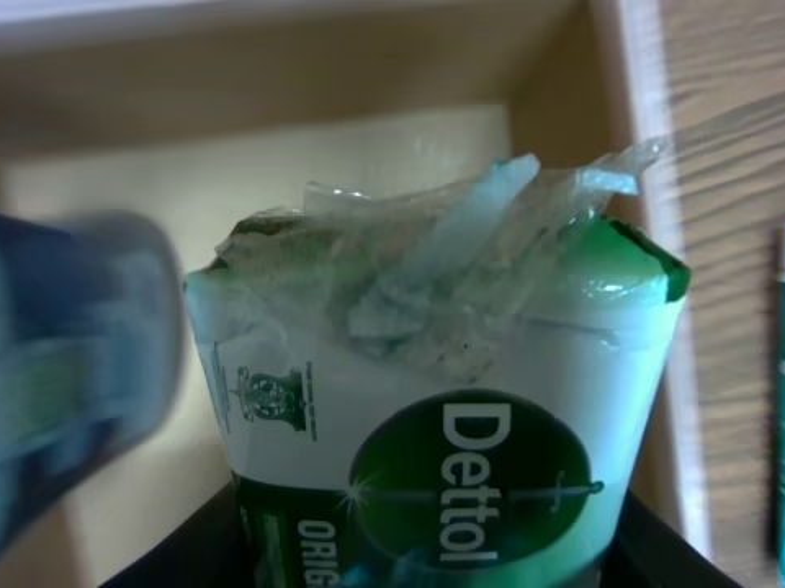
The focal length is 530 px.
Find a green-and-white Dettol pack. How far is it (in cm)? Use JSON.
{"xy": [434, 325], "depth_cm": 5.8}
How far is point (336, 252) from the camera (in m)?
0.061
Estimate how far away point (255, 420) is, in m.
0.062
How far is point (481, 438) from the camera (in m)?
0.061
